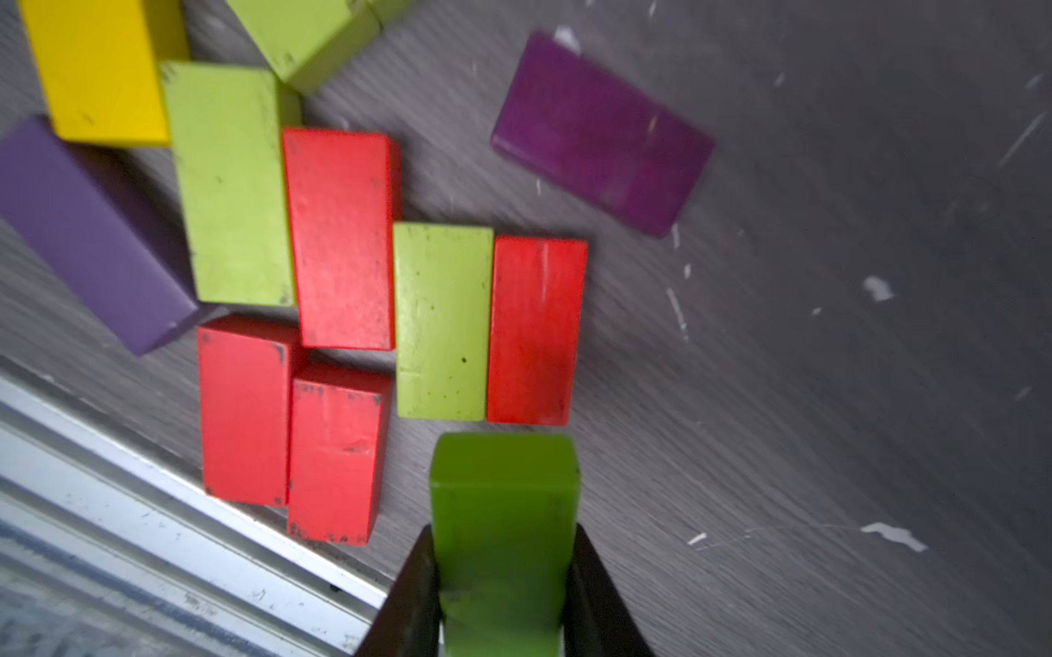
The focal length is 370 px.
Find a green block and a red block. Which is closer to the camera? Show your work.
Green block: pixel (504, 489), depth ≈ 7.2 cm
Red block: pixel (535, 330), depth ≈ 11.7 cm
Comparison: 7.2 < 11.7
Closer to the camera: green block
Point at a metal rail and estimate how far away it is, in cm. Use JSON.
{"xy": [143, 500], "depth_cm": 14.9}
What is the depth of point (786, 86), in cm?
10.9
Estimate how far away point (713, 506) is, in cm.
15.1
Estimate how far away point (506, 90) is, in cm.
11.0
